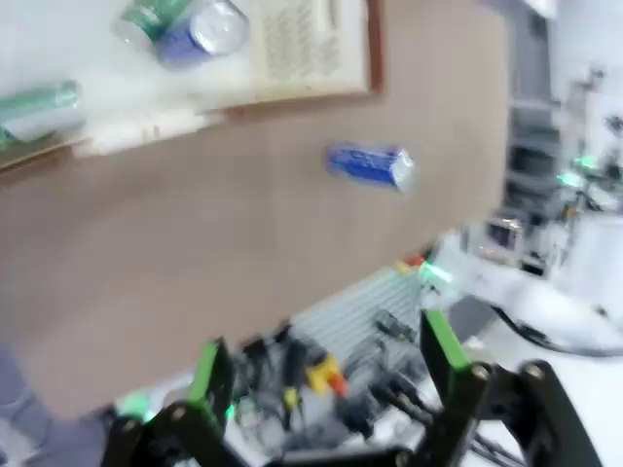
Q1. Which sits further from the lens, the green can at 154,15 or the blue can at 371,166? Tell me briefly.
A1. Probably the blue can.

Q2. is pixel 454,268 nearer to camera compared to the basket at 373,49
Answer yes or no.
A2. No

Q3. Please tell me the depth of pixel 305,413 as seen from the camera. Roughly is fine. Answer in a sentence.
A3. It's about 88 cm away.

